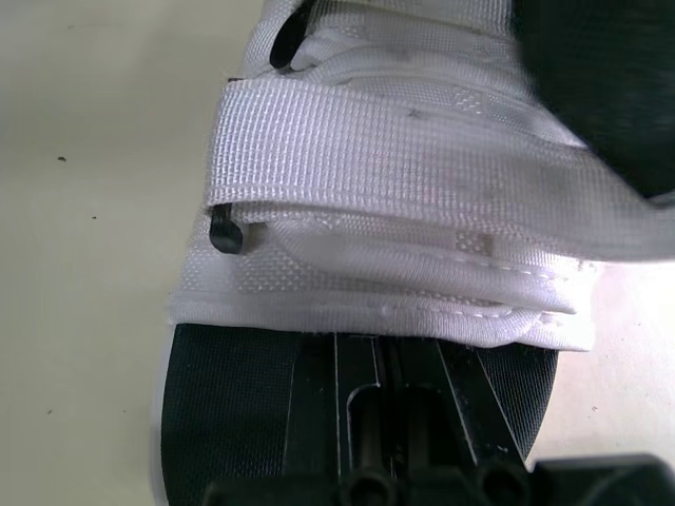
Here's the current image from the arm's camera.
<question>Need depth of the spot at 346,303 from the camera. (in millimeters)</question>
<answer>Approximately 74 mm.</answer>
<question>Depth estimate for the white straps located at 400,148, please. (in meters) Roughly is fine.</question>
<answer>I'd estimate 0.07 m.</answer>
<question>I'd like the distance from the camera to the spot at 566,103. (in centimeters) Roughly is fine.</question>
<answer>7 cm, roughly.</answer>
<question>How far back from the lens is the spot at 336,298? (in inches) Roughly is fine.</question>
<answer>About 3 in.</answer>
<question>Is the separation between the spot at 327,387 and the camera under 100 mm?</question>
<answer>Yes.</answer>
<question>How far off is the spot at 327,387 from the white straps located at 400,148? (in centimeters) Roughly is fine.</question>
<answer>Looks like 4 cm.</answer>
